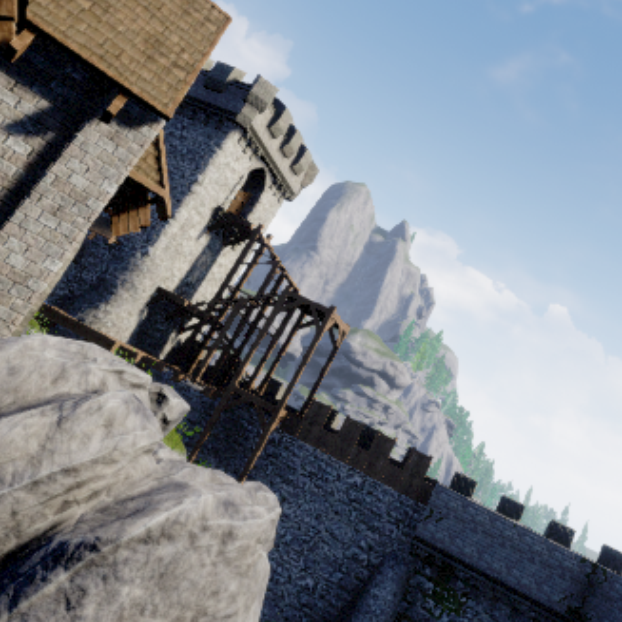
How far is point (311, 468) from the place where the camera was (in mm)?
33743

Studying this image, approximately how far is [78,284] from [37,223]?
1077 inches

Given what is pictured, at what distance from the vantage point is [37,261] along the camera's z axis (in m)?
10.3

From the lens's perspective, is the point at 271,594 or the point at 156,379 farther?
the point at 156,379

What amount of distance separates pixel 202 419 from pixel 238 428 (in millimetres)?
1956

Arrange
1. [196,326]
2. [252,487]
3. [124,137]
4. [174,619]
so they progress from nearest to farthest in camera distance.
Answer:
[174,619] → [252,487] → [124,137] → [196,326]

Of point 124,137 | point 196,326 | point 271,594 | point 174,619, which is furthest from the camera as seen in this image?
point 196,326

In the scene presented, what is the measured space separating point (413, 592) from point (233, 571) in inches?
1061

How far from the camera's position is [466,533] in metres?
30.3

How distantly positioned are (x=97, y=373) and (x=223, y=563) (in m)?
2.25

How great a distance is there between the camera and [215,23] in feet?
40.8

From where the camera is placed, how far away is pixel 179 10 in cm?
1188

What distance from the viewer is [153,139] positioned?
1083 centimetres

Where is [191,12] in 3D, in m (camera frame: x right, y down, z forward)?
(-2.37, -6.05, 12.08)

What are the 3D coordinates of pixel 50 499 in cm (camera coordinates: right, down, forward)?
(-207, 148, 586)

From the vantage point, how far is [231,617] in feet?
22.6

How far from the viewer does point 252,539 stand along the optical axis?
6.74 metres

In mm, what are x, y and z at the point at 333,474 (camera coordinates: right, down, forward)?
(1507, 8099, 33339)

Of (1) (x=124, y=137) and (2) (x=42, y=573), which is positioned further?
(1) (x=124, y=137)

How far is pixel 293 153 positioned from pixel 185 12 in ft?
99.8

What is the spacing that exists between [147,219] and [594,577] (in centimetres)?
2651

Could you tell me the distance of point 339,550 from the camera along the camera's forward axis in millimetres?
32279

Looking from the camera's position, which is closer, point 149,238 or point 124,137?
point 124,137
